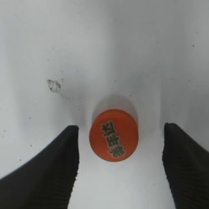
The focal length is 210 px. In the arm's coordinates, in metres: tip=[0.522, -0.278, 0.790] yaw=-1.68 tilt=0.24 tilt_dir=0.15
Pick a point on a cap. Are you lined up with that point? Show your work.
Cap: pixel (113, 135)
Going straight down, the gripper lands at: (121, 141)
Offset right in the picture ≈ -0.004 m
Offset up in the picture ≈ 0.006 m
Picture right, in the arm's axes = (cos(yaw), sin(yaw)) = (cos(-1.68), sin(-1.68)) = (-0.109, -0.994)
Picture up, in the arm's axes = (-sin(yaw), cos(yaw)) = (0.994, -0.109)
Move = offset right * picture right + offset up * picture up = -0.004 * (-0.109, -0.994) + 0.006 * (0.994, -0.109) = (0.006, 0.003) m
Goal = tip + move = (0.522, -0.278) + (0.006, 0.003) = (0.528, -0.275) m
Length of the move = sqrt(0.006^2 + 0.003^2) = 0.007 m
Lined up (within 0.02 m)? 0.007 < 0.02, so yes
